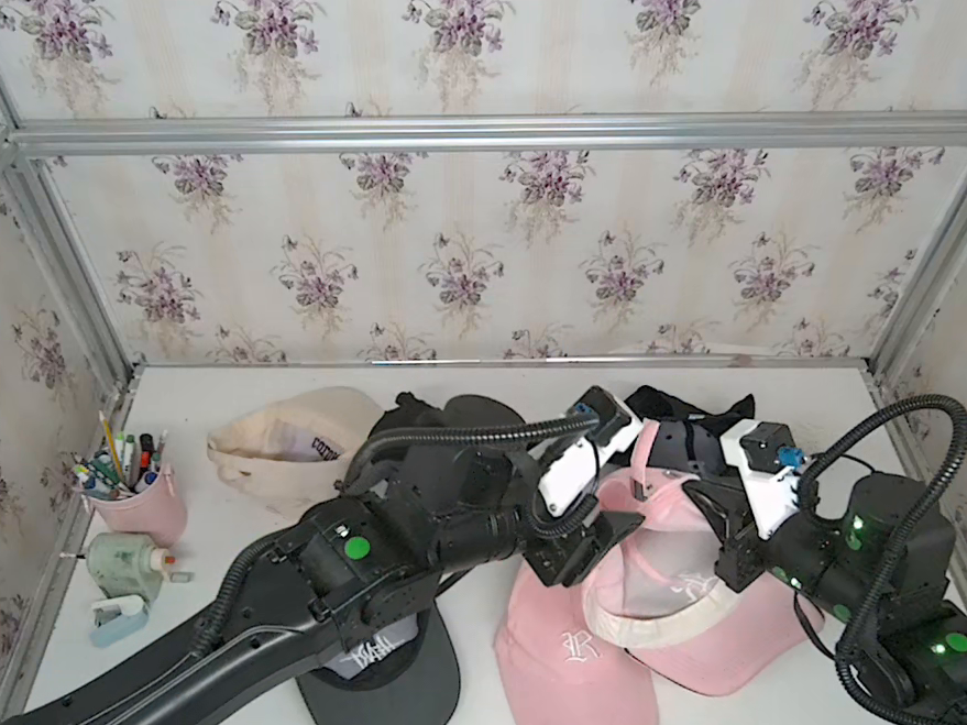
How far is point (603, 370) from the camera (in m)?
1.28
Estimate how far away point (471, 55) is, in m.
0.94
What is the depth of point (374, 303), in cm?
119.6
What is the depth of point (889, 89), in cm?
95.9
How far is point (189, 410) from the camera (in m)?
1.19
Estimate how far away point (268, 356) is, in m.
1.27
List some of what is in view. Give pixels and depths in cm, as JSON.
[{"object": "green tape dispenser", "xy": [125, 566], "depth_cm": 92.5}, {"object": "small blue white object", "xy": [111, 619], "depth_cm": 94.5}, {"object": "pink pen cup", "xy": [125, 481], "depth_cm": 99.0}]
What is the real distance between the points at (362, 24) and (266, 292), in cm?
40.9
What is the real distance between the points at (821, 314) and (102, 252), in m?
1.06
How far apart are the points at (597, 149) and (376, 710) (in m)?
0.74
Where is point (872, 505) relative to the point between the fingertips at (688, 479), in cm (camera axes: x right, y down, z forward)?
8.1, 1.0, -18.3
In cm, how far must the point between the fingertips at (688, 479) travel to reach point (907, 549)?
22.8
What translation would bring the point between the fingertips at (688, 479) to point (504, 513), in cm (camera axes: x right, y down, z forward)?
-17.5, 1.5, -18.3
